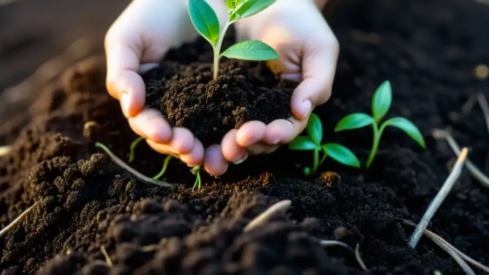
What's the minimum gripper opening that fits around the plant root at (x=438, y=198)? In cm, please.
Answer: It's about 0.7 cm across.
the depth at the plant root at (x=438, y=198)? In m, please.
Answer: Around 0.578 m.
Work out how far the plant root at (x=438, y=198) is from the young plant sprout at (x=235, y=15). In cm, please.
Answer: I get 20.3 cm.
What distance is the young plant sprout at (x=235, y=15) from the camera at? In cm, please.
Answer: It's roughly 56.0 cm from the lens.
